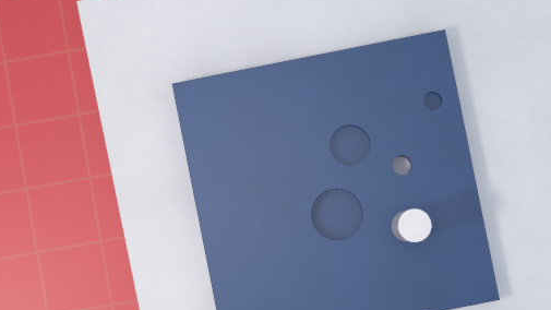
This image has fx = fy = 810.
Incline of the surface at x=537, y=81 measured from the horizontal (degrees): 0 degrees
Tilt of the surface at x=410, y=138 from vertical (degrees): 90 degrees
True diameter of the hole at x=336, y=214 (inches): 1 in
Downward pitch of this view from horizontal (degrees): 84 degrees
